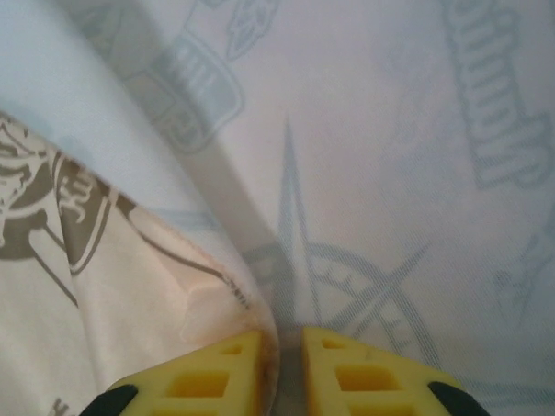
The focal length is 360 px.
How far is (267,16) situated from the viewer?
103 millimetres

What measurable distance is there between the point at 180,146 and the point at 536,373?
0.108 m

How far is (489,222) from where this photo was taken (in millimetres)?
85

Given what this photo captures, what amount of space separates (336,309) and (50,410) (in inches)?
3.99

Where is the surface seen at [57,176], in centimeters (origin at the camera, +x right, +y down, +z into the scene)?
(-6.7, -0.9, 10.8)

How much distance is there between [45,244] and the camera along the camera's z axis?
0.121 m

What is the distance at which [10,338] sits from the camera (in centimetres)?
12.3

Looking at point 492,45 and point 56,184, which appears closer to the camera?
point 492,45

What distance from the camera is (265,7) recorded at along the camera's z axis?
0.338ft

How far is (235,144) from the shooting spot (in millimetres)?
104

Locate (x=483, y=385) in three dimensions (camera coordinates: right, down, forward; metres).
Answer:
(0.049, 0.042, 0.084)

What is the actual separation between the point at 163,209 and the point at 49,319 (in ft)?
0.222

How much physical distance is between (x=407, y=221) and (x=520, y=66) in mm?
46

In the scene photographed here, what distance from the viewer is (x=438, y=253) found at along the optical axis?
88mm

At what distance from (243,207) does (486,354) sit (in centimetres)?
7.1

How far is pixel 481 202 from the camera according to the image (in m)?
0.086

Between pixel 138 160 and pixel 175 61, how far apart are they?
3.8 centimetres

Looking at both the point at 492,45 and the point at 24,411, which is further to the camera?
the point at 24,411

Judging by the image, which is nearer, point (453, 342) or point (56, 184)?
point (453, 342)

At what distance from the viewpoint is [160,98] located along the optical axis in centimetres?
11.1

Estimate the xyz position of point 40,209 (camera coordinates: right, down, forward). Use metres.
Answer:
(-0.081, 0.001, 0.122)
